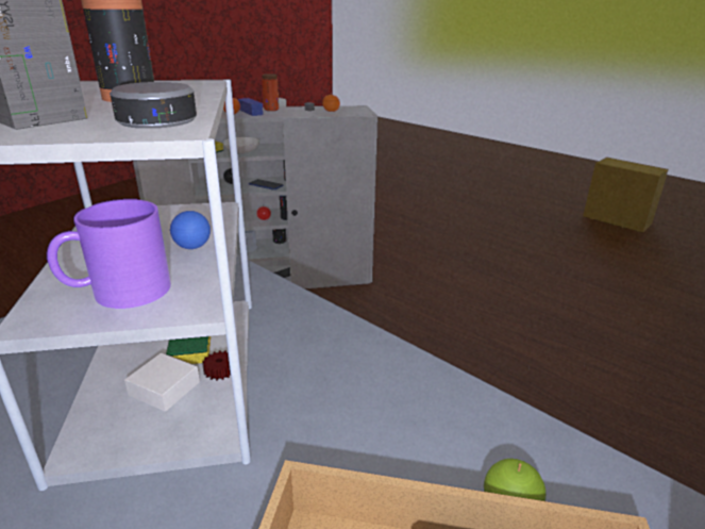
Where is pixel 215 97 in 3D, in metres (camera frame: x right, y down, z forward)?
(-0.186, -0.227, 0.701)

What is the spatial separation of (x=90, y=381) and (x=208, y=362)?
0.604ft

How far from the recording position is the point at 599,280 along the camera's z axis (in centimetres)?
255.1

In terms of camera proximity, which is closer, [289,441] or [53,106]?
[53,106]

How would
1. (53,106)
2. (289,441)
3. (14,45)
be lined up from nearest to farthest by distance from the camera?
(14,45) < (53,106) < (289,441)

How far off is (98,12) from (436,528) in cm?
72.5

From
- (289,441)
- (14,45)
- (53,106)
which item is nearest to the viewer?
(14,45)

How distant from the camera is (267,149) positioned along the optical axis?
2.23 m

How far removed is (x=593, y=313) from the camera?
2.28 m

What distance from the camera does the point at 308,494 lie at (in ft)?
2.01

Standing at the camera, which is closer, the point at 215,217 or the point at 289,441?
the point at 215,217

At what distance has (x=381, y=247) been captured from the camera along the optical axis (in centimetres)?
285.8

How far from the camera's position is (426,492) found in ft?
1.88

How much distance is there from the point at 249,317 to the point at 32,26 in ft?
2.02

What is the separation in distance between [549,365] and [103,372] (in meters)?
1.62

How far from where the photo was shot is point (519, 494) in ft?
1.93

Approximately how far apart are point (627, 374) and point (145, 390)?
178.4 centimetres

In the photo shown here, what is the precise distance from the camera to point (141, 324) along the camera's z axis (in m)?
0.59

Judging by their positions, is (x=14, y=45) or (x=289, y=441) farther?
(x=289, y=441)

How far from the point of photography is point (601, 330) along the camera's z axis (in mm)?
2165

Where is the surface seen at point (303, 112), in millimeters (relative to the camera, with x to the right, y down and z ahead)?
(-206, -642, 2172)

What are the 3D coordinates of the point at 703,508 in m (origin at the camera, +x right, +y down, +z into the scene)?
(0.442, 0.306, 0.639)

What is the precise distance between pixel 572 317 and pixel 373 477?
1913 millimetres
